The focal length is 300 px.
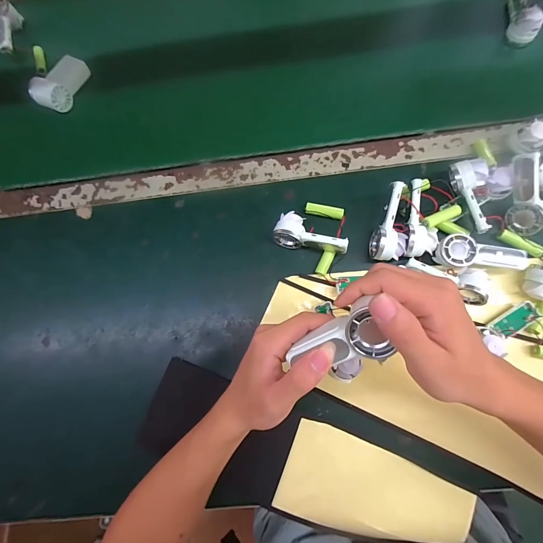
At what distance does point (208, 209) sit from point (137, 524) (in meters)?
0.36

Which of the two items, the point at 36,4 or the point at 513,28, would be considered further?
the point at 36,4

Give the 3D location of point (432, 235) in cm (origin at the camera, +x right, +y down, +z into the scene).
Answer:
(19.1, -4.3, 35.2)

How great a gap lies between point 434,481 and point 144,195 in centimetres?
51.4

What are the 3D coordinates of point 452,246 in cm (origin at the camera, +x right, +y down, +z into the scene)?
(21.3, -3.0, 34.9)

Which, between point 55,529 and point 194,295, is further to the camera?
point 55,529

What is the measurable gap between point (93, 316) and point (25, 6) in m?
0.59

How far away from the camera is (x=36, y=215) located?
43.8cm

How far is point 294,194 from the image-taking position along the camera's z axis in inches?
16.14

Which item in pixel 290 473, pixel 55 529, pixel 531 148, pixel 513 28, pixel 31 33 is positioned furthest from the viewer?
pixel 55 529

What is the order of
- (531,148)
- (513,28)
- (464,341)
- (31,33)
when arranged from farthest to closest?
(31,33) → (513,28) → (531,148) → (464,341)

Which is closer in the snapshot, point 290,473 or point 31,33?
point 290,473

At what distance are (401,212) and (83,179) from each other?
46.8 centimetres

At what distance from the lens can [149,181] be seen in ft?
1.44

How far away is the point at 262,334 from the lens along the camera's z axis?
0.852 feet

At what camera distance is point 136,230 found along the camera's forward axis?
417mm

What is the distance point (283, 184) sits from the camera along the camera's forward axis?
1.375 ft

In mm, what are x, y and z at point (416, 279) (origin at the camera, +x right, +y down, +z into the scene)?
(110, 6, 225)

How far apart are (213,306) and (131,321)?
10.9 centimetres

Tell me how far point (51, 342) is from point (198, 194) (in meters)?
0.28

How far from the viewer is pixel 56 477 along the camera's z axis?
36.4cm

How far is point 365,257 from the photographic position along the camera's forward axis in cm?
38.8

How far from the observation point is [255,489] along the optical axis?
0.34m
